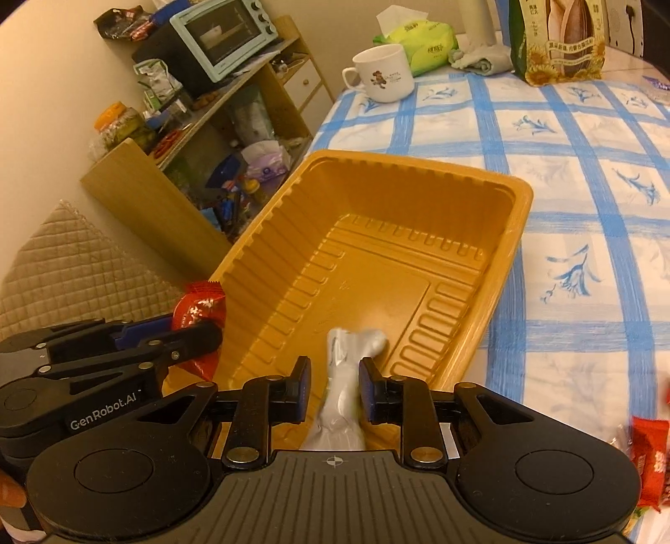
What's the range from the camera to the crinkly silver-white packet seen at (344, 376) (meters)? Depth: 0.207 meters.
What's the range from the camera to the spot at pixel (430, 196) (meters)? Depth: 0.242 meters.
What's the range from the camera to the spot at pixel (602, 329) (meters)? Depth: 0.167 meters.
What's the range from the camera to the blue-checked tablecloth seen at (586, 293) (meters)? Depth: 0.186 meters.
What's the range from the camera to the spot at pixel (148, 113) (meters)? Depth: 0.770 meters.
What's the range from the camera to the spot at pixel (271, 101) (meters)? Depth: 0.963 meters.
